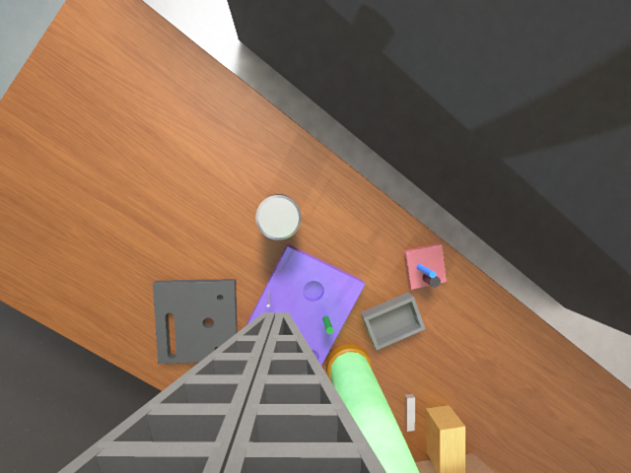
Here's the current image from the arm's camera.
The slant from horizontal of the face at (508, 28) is 90°.
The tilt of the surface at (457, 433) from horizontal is 1°.
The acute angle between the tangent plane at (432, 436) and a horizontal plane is 90°.
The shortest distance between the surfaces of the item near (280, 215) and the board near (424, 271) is 21.7 cm.
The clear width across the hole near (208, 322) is 2.0 cm.
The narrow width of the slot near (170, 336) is 1.5 cm.
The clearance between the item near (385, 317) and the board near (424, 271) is 1.0 cm.
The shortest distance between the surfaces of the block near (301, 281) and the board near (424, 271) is 9.0 cm.
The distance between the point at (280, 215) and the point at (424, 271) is 28.9 cm.
